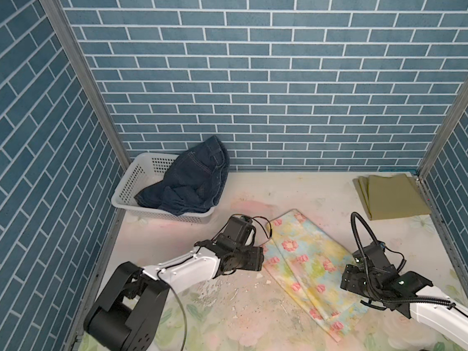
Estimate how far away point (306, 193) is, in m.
1.180
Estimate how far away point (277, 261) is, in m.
0.979
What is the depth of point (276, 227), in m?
1.056
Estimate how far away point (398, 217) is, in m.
1.091
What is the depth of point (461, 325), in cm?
50.2
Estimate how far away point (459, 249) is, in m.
1.063
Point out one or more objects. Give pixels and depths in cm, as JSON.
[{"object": "floral pastel skirt", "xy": [315, 265], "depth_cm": 96.1}, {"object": "olive green skirt", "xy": [399, 196], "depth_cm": 113.2}, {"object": "blue denim skirt", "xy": [197, 179], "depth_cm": 116.5}]
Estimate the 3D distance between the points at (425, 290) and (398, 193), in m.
0.623
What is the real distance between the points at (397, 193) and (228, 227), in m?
0.721
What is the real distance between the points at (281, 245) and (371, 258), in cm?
38.8
